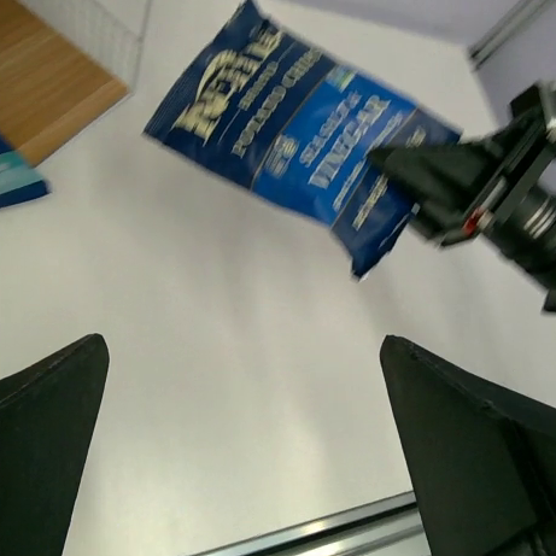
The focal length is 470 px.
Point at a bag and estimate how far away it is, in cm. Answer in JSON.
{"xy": [282, 121], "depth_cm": 33.4}
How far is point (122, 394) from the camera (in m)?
0.417
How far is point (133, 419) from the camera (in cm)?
41.3
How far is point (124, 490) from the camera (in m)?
0.391
